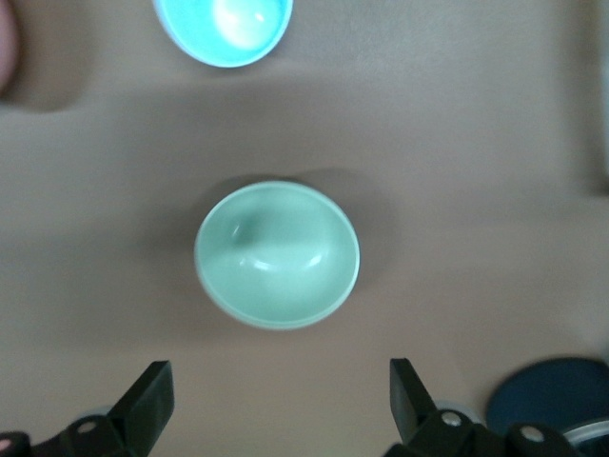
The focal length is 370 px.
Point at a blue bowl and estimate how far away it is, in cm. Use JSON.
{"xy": [226, 33], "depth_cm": 28.3}
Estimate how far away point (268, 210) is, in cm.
32.5
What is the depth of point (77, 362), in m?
0.420
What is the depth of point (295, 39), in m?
0.285
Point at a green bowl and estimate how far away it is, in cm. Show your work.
Pixel: (278, 248)
Opposite edges: (194, 255), (359, 255)
Size in the image = 359 - 194 = 165 px
Actual size ≈ 13.9 cm
Distance = focal length * actual size / size in the image = 370 * 13.9 / 165 = 31.2 cm
